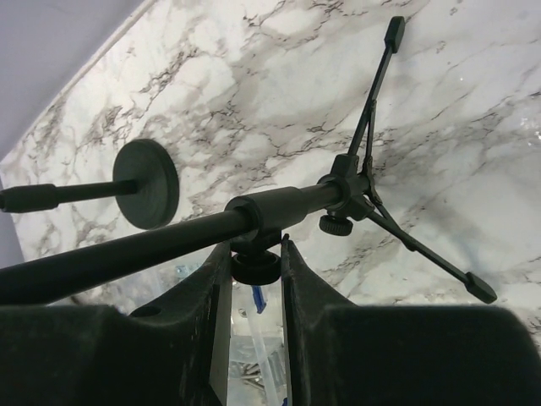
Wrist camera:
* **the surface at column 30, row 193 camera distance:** 11.5 in.
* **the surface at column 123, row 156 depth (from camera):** 15.6 in.
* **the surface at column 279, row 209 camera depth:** 5.3 in.
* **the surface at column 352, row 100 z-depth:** 10.1 in.
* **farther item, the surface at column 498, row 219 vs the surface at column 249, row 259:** The surface at column 498, row 219.
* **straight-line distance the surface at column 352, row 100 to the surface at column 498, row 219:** 5.2 in.
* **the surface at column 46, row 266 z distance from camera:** 2.7 in.
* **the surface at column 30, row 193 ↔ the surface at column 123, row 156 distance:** 4.7 in.
